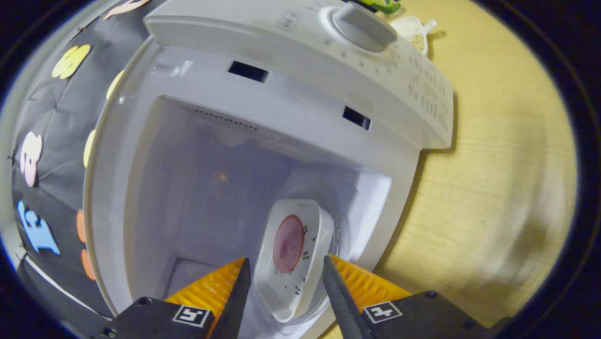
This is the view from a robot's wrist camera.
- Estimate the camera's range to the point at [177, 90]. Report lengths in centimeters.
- It's 8.5 centimeters away.
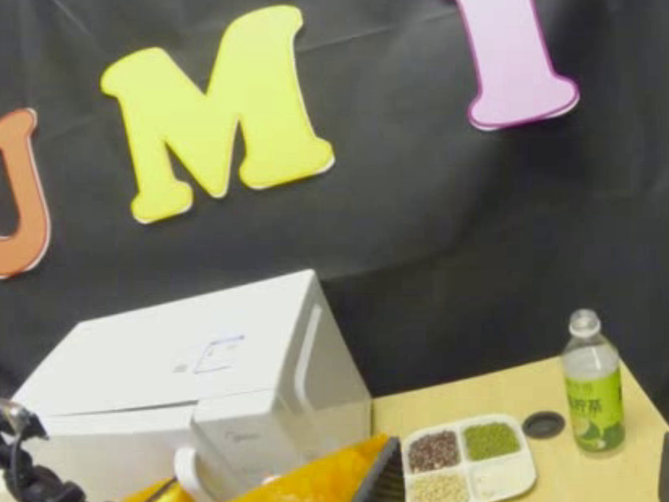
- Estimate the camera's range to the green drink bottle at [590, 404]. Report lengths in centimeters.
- It's 44.8 centimeters away.
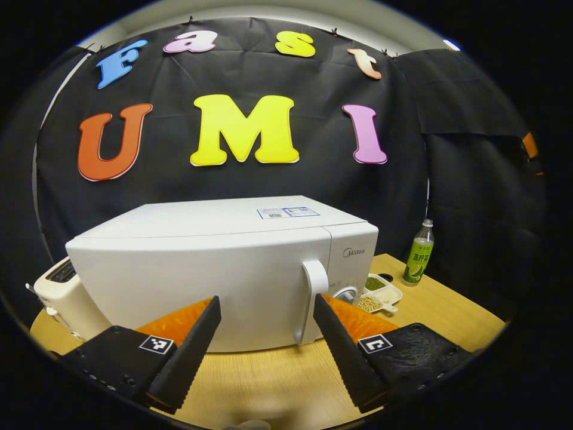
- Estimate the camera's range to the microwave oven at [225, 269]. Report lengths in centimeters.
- It's 17.2 centimeters away.
